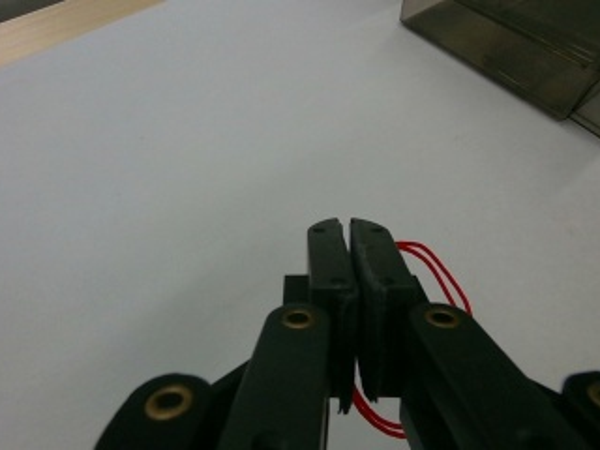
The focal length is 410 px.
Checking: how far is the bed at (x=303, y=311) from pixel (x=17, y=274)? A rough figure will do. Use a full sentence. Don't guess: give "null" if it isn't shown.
null
Need to know if the white table at (x=120, y=188) is further from the camera than pixel (x=182, y=47). Don't guess: give "null" if it isn't shown.
No
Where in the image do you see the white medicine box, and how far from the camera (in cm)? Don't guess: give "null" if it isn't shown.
null
Depth of pixel (x=70, y=107) from the viewer? A rough figure will do. Use a full sentence.
By my estimate, pixel (x=70, y=107) is 25 cm from the camera.
